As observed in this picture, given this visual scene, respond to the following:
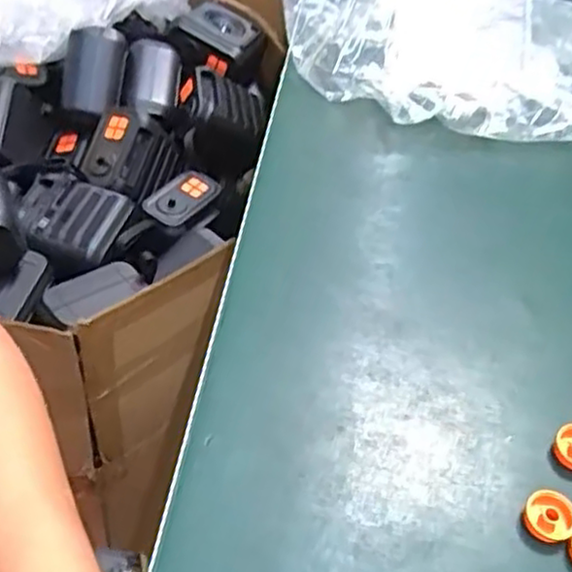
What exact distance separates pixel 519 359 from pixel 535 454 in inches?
2.37

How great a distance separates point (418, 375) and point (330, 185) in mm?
172

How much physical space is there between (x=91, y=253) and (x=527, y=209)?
1.157 ft

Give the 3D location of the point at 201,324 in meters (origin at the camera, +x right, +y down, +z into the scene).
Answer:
(-0.078, 0.037, 0.651)

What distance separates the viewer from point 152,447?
71.2cm

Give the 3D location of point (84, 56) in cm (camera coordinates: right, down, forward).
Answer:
(-19.4, -21.8, 70.4)

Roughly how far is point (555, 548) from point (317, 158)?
12.50 inches

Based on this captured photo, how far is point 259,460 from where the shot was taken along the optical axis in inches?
14.39

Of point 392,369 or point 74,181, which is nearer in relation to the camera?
point 392,369

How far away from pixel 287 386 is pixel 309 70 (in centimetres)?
30.1

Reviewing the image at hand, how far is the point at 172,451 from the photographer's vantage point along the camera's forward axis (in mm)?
741

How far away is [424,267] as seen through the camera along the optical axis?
0.463m

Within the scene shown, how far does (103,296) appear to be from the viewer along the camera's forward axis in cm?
56.6

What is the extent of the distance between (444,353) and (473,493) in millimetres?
86

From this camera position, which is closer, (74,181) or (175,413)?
(74,181)

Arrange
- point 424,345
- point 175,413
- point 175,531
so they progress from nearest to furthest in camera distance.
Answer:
point 175,531 → point 424,345 → point 175,413

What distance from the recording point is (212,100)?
0.715 m

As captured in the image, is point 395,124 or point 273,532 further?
point 395,124

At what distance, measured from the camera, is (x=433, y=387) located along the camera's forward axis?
1.314 feet

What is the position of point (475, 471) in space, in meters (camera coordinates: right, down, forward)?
(0.101, 0.099, 0.371)

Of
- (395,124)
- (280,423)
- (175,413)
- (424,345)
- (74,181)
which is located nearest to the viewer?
(280,423)

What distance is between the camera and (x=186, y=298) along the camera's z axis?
611 mm

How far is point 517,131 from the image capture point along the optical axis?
558mm
